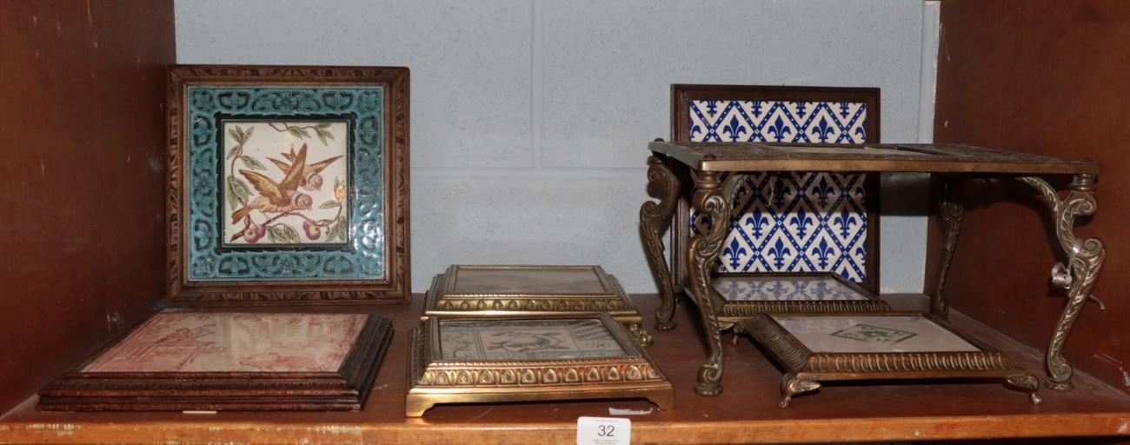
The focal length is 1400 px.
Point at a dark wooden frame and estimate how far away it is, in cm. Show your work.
Position in the image: (226, 387)
Opposite edges: (40, 400), (375, 373)
Apparent size = sqrt((375 - 40)^2 + (400 - 373)^2) = 336 px
Real size ≈ 25.4 cm
Distance = focal length * real size / apparent size = 1400 * 25.4 / 336 = 105.8 cm
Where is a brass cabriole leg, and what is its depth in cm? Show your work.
Position in the image: (703, 267)
Opposite edges: (707, 393), (712, 172)
Apparent size = sqrt((712 - 707)^2 + (393 - 172)^2) = 221 px
Real size ≈ 17.2 cm
Distance = focal length * real size / apparent size = 1400 * 17.2 / 221 = 109.0 cm
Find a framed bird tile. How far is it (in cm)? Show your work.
Position in the image: (287, 185)
Opposite edges: (168, 203), (407, 169)
Apparent size = sqrt((407 - 168)^2 + (203 - 169)^2) = 241 px
Real size ≈ 23.3 cm
Distance = focal length * real size / apparent size = 1400 * 23.3 / 241 = 135.4 cm
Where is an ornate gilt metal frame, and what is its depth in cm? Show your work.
Position in the image: (880, 364)
Opposite edges: (747, 330), (1034, 375)
Apparent size = sqrt((1034 - 747)^2 + (375 - 330)^2) = 291 px
Real size ≈ 22.9 cm
Distance = focal length * real size / apparent size = 1400 * 22.9 / 291 = 110.2 cm
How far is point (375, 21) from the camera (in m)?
1.382
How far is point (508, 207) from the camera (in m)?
1.417
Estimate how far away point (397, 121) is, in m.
1.351
